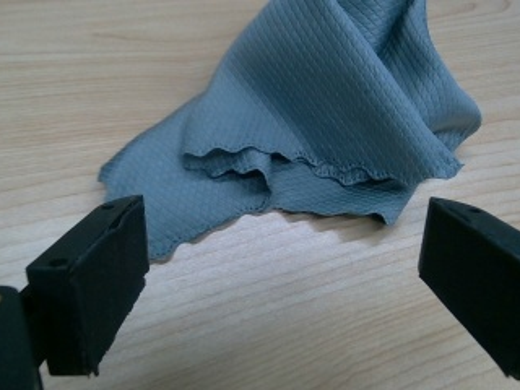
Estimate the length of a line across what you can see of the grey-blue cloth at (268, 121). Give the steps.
Physical size ≈ 14.5 cm
Edges: (129, 143), (463, 91)
Apparent size = √((463 - 129)² + (143 - 91)²) = 338 px
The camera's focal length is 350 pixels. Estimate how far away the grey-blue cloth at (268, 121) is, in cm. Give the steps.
Distance from the camera = focal length × physical size / apparent size = 350 × 14.5 / 338 = 15.0 cm
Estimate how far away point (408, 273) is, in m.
0.141
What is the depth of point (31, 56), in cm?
18.5
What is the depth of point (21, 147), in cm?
15.4
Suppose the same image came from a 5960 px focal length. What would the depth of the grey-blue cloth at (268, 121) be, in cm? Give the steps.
Distance from the camera = focal length × physical size / apparent size = 5960 × 14.5 / 338 = 255.7 cm
